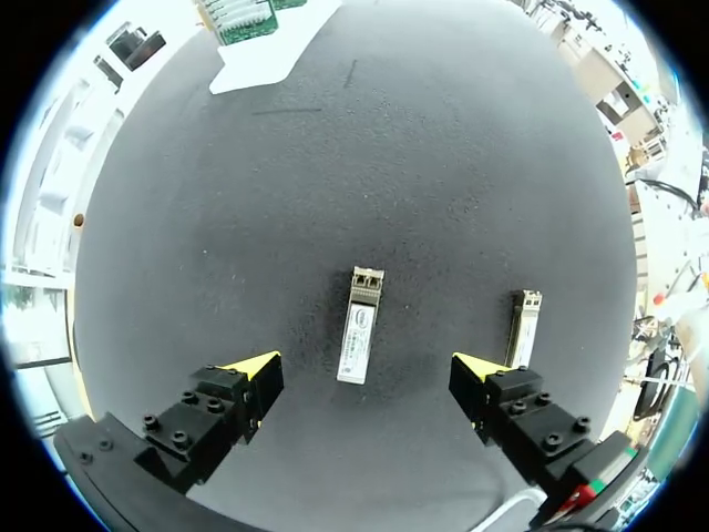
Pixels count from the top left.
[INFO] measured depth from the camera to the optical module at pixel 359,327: 10.7 cm
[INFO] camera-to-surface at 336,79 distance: 13.2 cm
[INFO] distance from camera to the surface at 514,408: 5.3 cm
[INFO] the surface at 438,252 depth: 12.0 cm
